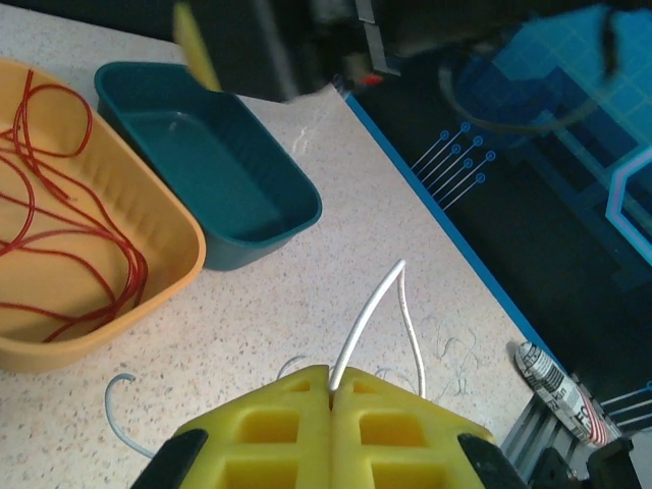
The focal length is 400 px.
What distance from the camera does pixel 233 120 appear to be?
1.583 ft

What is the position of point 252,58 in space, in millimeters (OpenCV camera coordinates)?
(-29, -73, 156)

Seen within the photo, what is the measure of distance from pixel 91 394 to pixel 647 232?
72.4 cm

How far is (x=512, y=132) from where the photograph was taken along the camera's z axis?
2.247ft

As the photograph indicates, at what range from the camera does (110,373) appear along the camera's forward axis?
286 millimetres

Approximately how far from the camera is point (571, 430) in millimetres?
552

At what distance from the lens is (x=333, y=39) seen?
151 mm

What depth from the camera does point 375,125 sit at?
34.03 inches

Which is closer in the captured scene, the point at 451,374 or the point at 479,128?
the point at 451,374

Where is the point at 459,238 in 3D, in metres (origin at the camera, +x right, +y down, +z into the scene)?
(0.258, -0.010, 0.762)

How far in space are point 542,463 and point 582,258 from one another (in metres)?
0.334

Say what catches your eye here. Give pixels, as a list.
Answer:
- white cable (359, 329)

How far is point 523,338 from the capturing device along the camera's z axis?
2.128 ft

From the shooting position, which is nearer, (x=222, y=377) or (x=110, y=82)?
(x=222, y=377)

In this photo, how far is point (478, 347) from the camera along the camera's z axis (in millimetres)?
564

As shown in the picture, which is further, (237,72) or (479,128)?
(479,128)

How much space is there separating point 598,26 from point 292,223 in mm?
549

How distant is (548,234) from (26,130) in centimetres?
72.8
